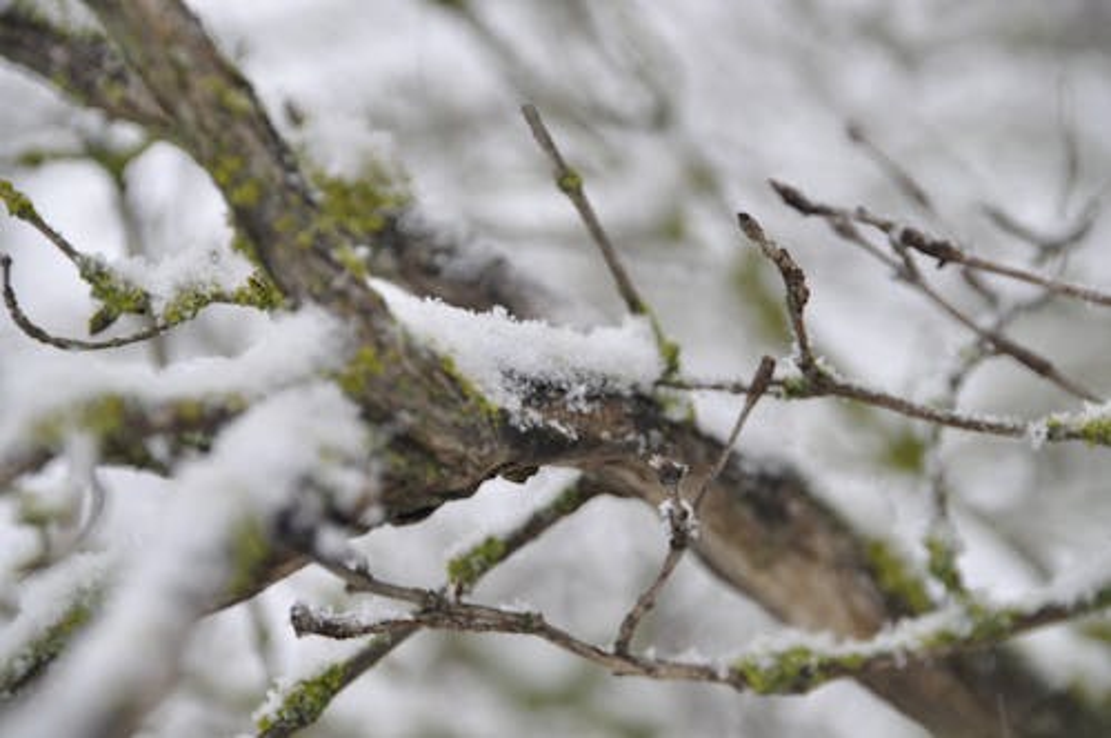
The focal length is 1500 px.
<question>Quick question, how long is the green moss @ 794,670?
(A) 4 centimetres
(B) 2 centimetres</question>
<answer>(A)</answer>
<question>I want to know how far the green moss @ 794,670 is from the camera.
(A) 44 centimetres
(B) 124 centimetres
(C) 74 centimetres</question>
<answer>(A)</answer>
